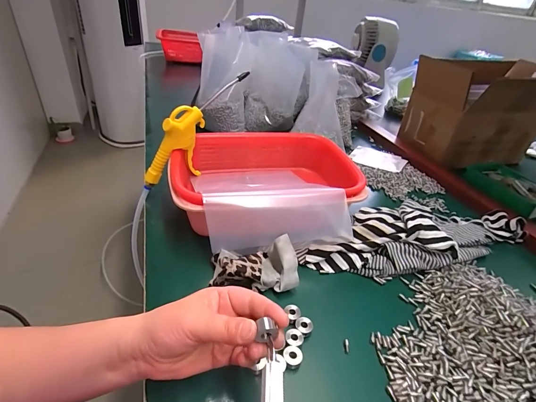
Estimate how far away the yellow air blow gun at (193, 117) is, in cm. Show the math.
Endpoints: (248, 71), (147, 189)
Real size: about 25.2 cm
Apparent size = sqrt((248 - 147)^2 + (189 - 71)^2) = 155 px
Focal length: about 310 px
Depth = focal length * real size / apparent size = 310 * 25.2 / 155 = 50.4 cm
